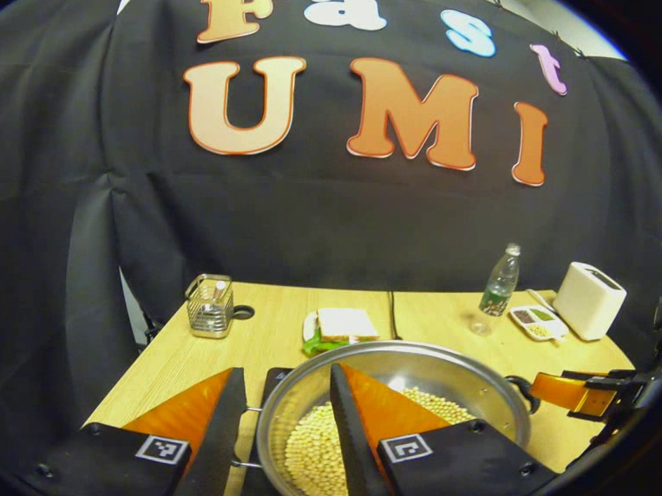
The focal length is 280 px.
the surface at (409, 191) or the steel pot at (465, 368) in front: The steel pot at (465, 368).
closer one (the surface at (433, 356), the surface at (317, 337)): The surface at (433, 356).
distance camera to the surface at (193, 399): 95 mm.
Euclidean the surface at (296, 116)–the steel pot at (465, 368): 658 mm.
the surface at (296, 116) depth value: 603 mm.
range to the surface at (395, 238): 749 mm.
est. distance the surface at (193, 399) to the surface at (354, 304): 556 mm.
